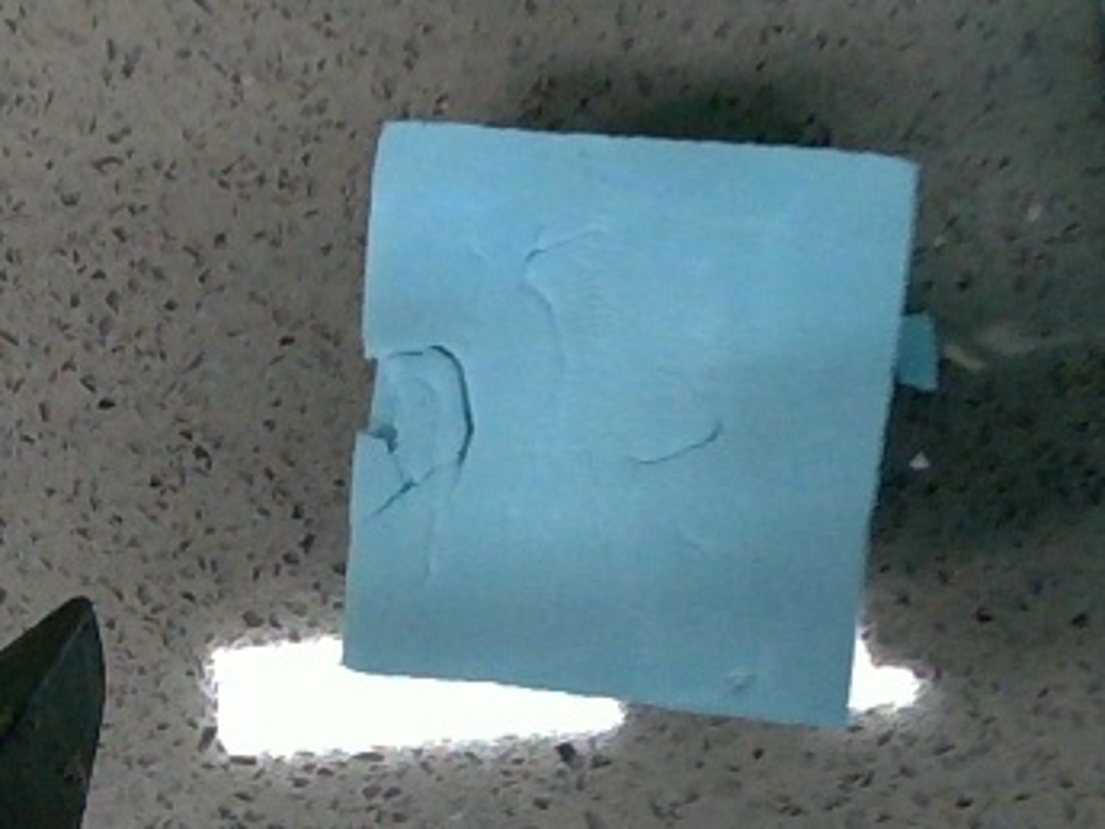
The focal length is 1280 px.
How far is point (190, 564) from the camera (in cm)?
19.7
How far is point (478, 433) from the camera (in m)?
0.136
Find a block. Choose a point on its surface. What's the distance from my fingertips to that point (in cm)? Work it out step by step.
Where the fingertips would meet: pixel (601, 634), depth ≈ 10.0 cm
Block: pixel (632, 340), depth ≈ 13.4 cm
Ahead = object depth − fingertip depth = 13.4 − 10.0 = 3.4 cm
Right of the fingertips ≈ 0.6 cm
Down from the fingertips ≈ -2.3 cm
Total distance = √(ahead² + right² + down²) = √(3.4² + 0.6² + (-2.3)²) = 4.1 cm
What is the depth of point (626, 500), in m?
0.134
